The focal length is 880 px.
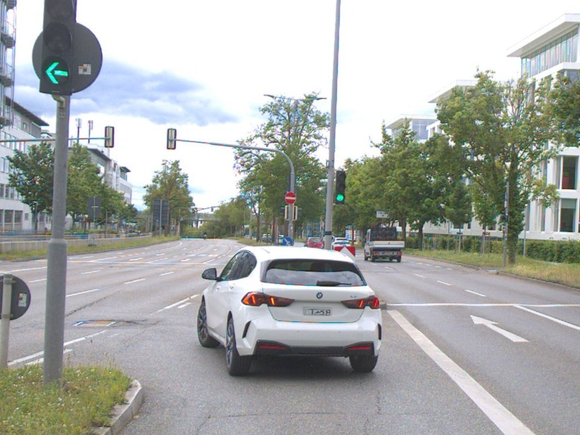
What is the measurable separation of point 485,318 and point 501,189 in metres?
32.0

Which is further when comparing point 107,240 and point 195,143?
point 107,240

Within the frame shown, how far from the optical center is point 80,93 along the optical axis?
306 inches

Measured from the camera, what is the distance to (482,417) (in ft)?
26.0

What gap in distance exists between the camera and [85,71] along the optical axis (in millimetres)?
7834

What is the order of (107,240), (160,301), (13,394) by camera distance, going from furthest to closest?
(107,240), (160,301), (13,394)

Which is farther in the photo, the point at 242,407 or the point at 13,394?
the point at 242,407

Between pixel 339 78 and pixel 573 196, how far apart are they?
55.3 meters

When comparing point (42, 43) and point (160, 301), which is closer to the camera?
point (42, 43)

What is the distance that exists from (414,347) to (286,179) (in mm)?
36868

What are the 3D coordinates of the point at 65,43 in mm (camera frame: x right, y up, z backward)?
(-1859, 1377, -7553)

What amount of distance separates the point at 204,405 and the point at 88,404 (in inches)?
71.6

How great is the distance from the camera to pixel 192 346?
13.3 m

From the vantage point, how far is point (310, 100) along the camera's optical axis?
211 ft

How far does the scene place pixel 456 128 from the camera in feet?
157

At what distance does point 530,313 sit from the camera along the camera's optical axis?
19052mm

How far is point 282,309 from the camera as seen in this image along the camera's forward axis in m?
9.62

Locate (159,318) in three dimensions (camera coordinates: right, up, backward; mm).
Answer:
(-2578, -1918, -17840)

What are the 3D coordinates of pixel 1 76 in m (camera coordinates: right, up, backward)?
(-25.11, 11.77, -79.97)

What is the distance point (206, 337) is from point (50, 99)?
7.43 meters

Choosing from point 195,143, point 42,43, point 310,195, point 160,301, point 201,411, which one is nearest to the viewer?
point 42,43

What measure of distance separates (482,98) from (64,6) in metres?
41.9

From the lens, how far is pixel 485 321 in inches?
686
